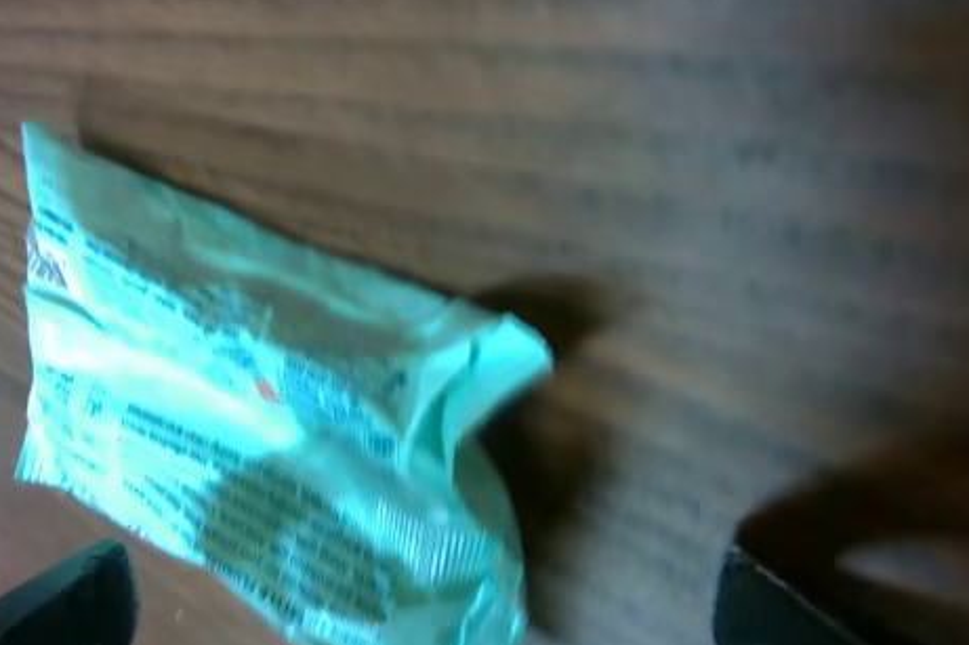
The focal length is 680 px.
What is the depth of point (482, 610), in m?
0.09
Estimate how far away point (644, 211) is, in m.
0.09
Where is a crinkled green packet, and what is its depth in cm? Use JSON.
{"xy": [265, 391], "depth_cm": 9.9}
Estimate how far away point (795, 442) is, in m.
0.09
